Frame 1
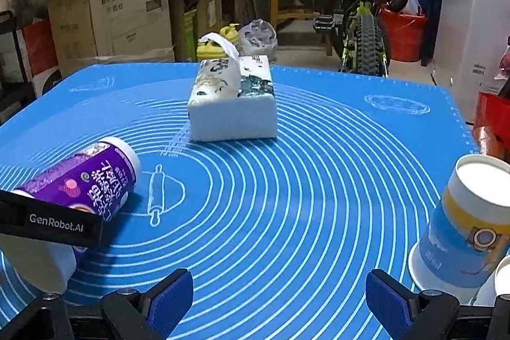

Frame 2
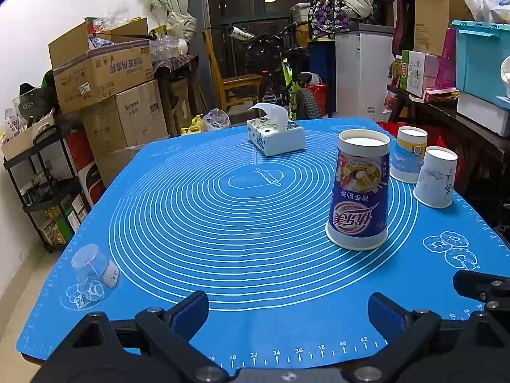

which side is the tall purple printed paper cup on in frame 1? Left.
